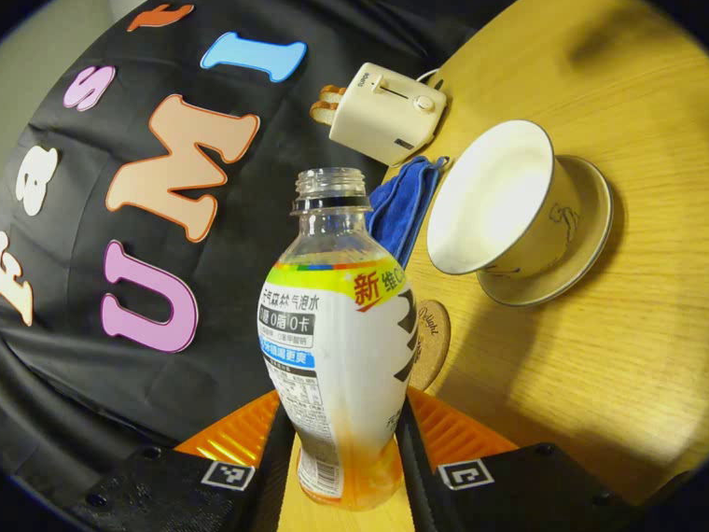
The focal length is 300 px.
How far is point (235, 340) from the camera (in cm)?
65.2
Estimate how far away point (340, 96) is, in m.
0.464
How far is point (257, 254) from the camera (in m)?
0.659
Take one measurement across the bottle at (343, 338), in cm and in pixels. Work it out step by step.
True span: about 5.0 cm
Edges: (259, 338), (415, 338)
Span in pixels = 415 - 259 = 156 px
